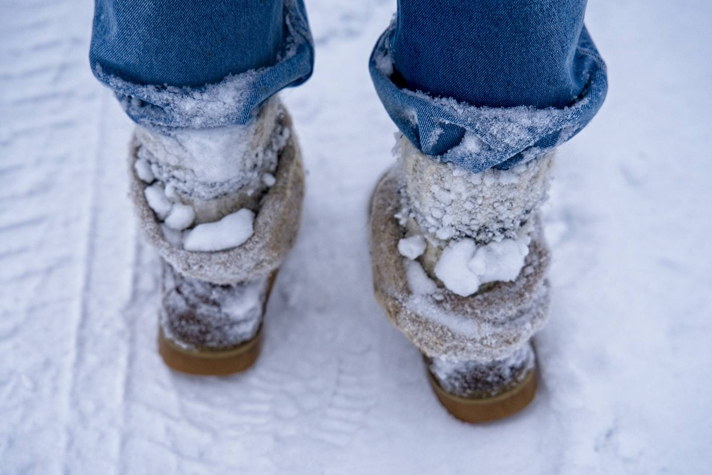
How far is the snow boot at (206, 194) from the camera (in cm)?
134.8
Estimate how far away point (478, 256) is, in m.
1.313
